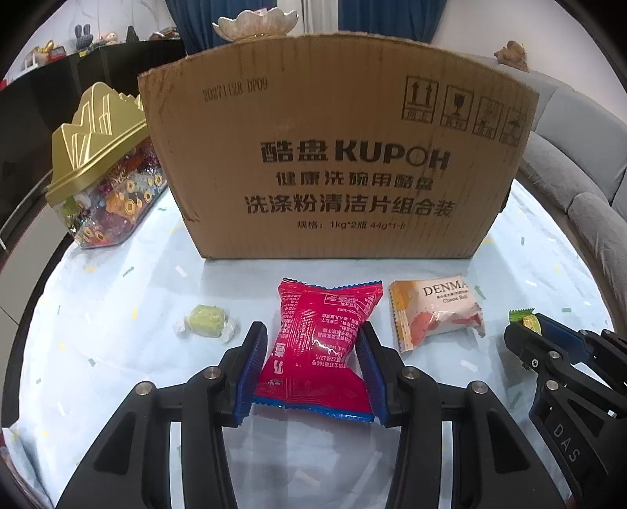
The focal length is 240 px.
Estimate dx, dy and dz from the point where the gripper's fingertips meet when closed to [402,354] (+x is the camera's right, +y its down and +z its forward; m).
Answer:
(0.056, 0.019, 0.002)

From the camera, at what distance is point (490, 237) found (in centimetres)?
19.4

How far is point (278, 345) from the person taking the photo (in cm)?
9.4

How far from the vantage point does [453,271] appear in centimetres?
17.0

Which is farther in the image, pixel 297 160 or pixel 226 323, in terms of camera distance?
pixel 226 323

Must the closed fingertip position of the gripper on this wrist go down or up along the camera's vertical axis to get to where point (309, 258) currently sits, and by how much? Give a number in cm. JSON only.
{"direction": "up", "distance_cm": 4.0}

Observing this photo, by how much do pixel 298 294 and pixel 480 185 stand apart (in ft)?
0.430

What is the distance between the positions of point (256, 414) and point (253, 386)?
4.6 cm

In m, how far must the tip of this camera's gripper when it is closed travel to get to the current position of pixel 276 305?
0.037

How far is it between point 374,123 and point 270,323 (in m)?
0.131

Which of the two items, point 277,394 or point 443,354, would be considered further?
point 443,354

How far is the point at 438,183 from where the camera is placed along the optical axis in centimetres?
12.3

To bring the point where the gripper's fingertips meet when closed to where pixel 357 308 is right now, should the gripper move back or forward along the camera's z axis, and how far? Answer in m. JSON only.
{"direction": "back", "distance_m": 0.024}

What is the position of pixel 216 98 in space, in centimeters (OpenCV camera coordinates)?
(-4.5, -8.1, 9.0)

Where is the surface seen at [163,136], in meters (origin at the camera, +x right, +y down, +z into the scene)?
(-0.082, -0.072, 0.102)

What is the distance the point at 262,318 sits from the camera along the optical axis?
15.2 centimetres

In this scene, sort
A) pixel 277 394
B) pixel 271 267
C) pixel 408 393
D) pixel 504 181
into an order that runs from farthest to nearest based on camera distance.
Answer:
1. pixel 271 267
2. pixel 504 181
3. pixel 277 394
4. pixel 408 393

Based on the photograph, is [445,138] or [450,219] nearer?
[445,138]

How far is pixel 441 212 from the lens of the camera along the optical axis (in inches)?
5.51

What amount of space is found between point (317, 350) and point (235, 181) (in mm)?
101

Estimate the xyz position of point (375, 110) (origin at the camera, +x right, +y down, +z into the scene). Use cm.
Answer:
(3.1, -7.4, 9.4)

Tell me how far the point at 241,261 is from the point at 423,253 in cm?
14.4

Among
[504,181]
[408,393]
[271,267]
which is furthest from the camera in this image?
[271,267]

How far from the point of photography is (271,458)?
0.096 m

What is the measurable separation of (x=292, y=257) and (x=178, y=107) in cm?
13.3

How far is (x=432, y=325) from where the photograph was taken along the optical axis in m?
0.122

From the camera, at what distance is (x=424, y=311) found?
0.412 ft
